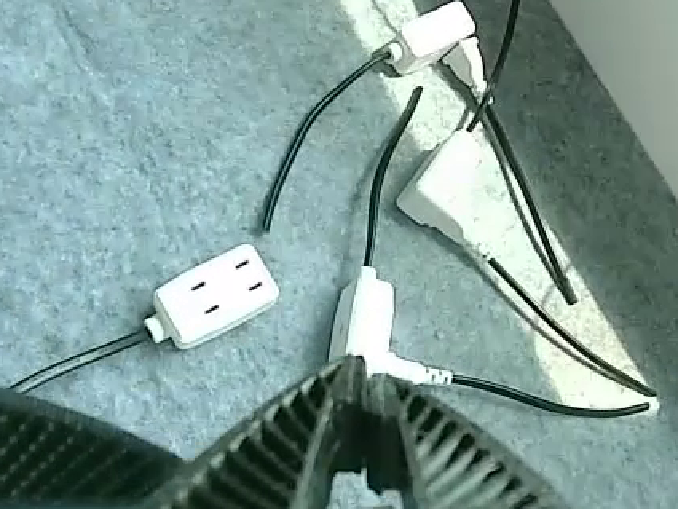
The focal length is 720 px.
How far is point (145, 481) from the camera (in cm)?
13.1
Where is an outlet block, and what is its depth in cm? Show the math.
Pixel: (216, 292)
Endpoints: (158, 325), (267, 270)
Span in pixels = √((267 − 158)² + (325 − 270)²) = 122 px
True span ≈ 4.9 cm
Distance from the camera = focal length × true span / span in pixels = 720 × 4.9 / 122 = 28.9 cm
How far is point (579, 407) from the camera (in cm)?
35.9
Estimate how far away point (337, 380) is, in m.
0.119
